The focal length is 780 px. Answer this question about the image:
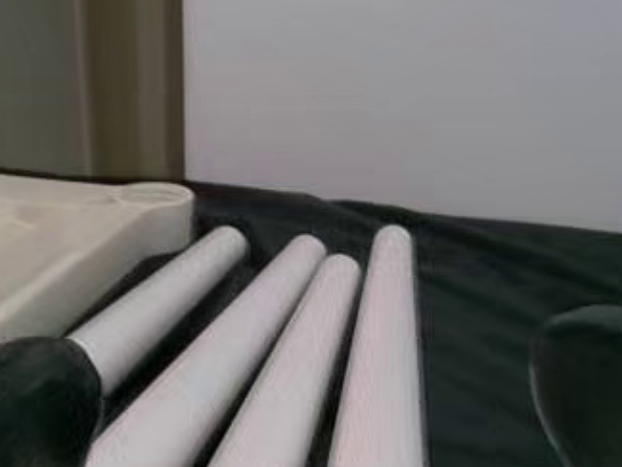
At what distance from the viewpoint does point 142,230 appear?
0.438 metres

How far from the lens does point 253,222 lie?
2.024 ft

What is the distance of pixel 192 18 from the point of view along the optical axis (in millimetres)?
655

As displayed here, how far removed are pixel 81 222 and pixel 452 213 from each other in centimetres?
32.4

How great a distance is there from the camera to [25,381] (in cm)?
7.5

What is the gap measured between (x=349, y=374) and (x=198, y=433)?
0.084m

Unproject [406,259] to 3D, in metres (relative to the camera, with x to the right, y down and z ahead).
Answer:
(0.060, 0.017, 0.489)

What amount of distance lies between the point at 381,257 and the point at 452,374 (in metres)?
0.137

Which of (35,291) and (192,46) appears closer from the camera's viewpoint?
(35,291)

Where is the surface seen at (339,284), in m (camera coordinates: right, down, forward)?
(0.015, 0.028, 0.419)

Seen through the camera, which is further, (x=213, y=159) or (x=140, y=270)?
(x=213, y=159)

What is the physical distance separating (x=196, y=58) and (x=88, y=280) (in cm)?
33.6

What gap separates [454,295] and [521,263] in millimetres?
85

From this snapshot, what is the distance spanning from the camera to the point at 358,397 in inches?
11.22

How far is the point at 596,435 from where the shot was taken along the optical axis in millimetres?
87

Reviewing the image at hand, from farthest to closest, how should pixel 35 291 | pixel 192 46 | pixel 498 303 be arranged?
pixel 192 46
pixel 498 303
pixel 35 291

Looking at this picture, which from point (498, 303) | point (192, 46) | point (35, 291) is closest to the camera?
point (35, 291)

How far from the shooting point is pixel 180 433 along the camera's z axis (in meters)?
0.247

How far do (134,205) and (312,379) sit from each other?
0.634ft

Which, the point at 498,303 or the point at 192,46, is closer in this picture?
the point at 498,303

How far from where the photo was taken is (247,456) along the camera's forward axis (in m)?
0.239

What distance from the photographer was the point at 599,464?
0.085 meters

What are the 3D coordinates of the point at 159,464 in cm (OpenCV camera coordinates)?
(-4.7, 7.1, 22.9)
